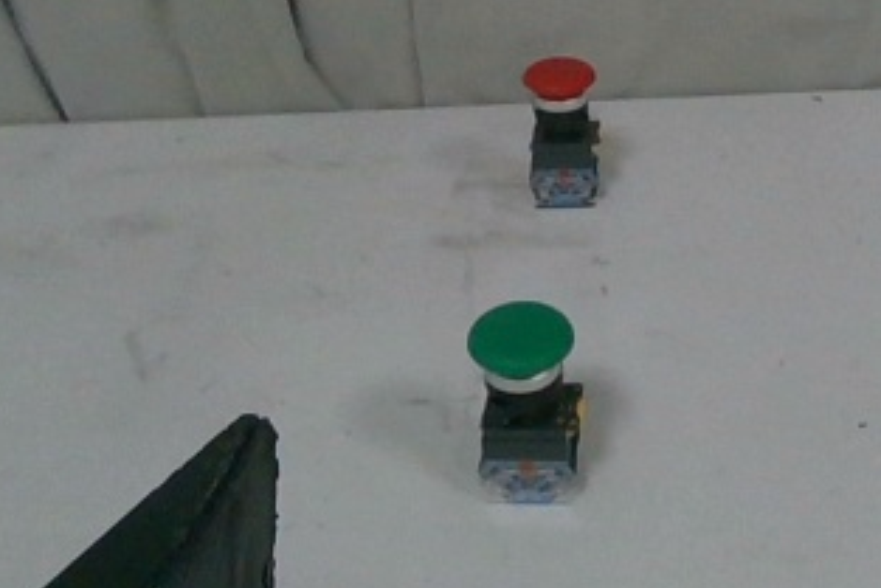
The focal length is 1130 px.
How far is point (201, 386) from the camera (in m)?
0.499
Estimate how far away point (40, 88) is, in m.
0.699
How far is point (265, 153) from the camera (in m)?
0.671
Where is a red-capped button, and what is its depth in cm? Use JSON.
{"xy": [558, 77], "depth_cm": 58.0}
